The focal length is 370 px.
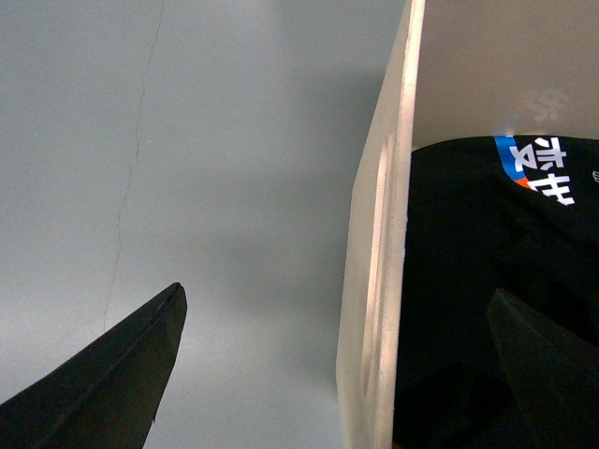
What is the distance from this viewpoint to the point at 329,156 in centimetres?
32.0

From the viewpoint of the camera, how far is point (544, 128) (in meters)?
0.275

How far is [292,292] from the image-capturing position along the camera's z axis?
0.981 ft

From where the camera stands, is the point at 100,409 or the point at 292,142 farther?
the point at 292,142

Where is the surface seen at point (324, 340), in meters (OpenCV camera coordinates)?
(0.020, 0.087, 0.292)

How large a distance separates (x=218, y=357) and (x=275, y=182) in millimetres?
148

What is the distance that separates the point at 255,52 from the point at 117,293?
0.793 feet

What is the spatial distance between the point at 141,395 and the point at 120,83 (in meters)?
0.332

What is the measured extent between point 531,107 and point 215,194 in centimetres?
24.3

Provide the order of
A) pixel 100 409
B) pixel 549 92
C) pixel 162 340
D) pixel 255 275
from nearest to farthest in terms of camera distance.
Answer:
pixel 100 409, pixel 162 340, pixel 549 92, pixel 255 275

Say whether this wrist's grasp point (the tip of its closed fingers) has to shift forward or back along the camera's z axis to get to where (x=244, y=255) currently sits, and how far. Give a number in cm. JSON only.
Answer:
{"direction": "forward", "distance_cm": 20.3}

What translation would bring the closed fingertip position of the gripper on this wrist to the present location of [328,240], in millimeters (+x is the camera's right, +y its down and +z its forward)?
(13, -10, 204)

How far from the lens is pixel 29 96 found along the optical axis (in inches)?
13.19

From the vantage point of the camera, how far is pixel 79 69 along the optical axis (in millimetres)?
339

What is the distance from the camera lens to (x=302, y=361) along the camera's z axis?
11.38 inches

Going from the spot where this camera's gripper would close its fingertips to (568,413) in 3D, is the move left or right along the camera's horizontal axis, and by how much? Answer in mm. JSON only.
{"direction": "right", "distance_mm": 44}

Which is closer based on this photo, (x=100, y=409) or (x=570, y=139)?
(x=100, y=409)

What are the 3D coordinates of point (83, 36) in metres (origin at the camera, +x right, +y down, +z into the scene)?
(-0.201, -0.181, 0.345)

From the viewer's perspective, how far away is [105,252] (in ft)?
1.009

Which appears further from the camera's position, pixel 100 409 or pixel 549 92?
pixel 549 92

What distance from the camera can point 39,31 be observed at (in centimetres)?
34.7

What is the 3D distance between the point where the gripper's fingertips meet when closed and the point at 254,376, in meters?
0.213

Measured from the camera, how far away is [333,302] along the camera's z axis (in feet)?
0.974

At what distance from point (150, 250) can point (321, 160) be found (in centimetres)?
16.1

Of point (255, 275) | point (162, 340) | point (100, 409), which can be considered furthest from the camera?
point (255, 275)

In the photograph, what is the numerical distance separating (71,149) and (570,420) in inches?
14.70

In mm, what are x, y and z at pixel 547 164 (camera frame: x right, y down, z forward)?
(186, -49, 277)
